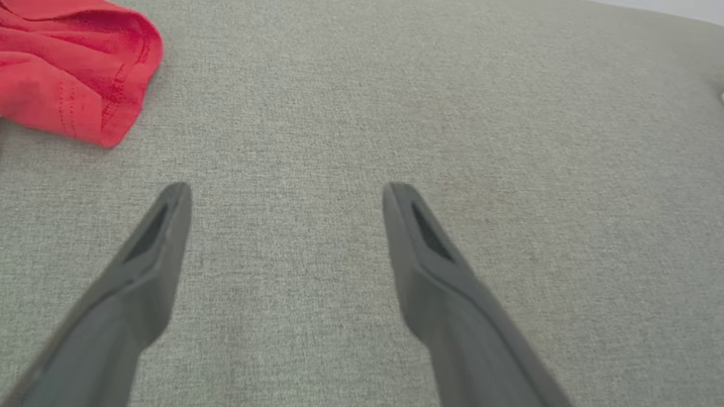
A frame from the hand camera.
Compared to point (110, 240), how much farther from the lens is point (510, 19) in inches?
9.3in
Compared to point (141, 2), how much farther from the lens is point (496, 9) in inches?
6.0in
Compared to point (95, 72), how much farther from the lens is point (582, 51) in inches?
7.9in
Find the depth of point (546, 257). [inches]
10.7in
Give an estimate of the distance between point (141, 2) and point (110, 240). [inches]
7.1in
Work out how far point (496, 9) is from point (510, 19). [inches]
0.7in
